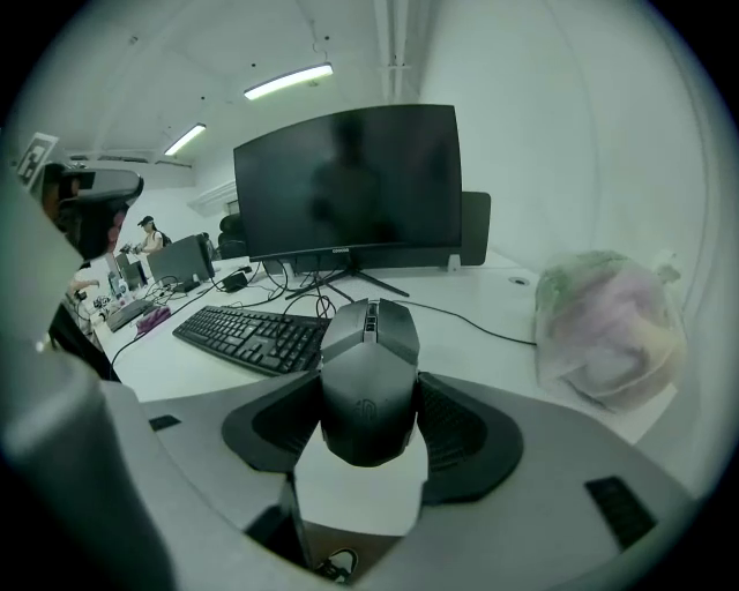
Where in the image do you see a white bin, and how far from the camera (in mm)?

Not in this picture

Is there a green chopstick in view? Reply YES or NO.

NO

Give a pixel on the dark computer mouse, and its distance along the optical axis in mm.

column 371, row 345, 103 mm

